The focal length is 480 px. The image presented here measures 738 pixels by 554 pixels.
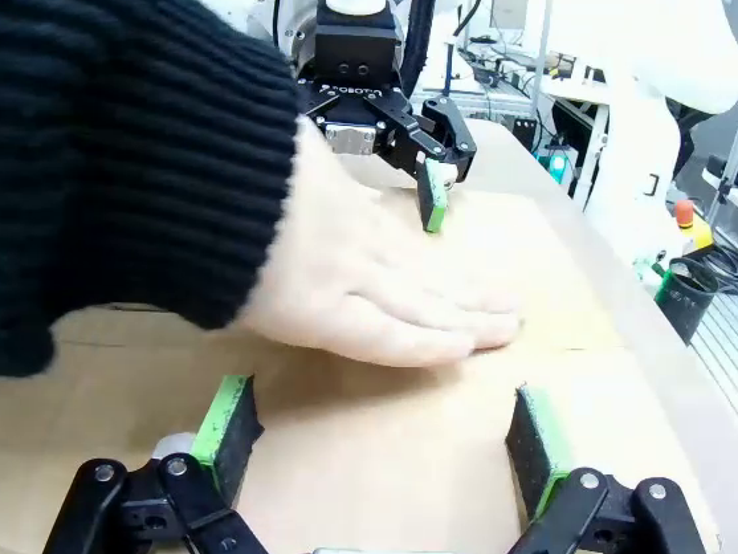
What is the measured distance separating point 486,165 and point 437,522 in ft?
1.839

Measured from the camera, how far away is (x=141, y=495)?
0.086 metres

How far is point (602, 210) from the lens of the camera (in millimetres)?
624

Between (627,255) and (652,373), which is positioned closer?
(652,373)

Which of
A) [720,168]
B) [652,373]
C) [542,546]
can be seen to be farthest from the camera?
[720,168]

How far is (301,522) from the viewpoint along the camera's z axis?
11.3 cm

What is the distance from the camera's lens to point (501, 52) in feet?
6.411

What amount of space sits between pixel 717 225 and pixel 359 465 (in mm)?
1025

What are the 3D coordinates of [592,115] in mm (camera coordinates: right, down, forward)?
(928, -664, 1768)

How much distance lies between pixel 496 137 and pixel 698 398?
1.703ft

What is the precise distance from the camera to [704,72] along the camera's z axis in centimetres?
43.7

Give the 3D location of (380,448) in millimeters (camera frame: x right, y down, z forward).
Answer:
(4, 50, 134)

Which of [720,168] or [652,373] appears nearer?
[652,373]

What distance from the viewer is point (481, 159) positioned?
0.630 metres

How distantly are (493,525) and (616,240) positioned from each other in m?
0.608

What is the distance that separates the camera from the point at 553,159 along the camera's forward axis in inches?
77.91

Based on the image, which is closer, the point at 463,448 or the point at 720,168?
the point at 463,448

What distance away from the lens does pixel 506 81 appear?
5.608 ft

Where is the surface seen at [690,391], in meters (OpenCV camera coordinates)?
(0.250, 0.088, 0.307)

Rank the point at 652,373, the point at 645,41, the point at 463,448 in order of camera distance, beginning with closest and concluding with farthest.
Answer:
the point at 463,448 → the point at 652,373 → the point at 645,41

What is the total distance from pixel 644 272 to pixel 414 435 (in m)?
0.624

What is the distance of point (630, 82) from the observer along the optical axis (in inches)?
21.46
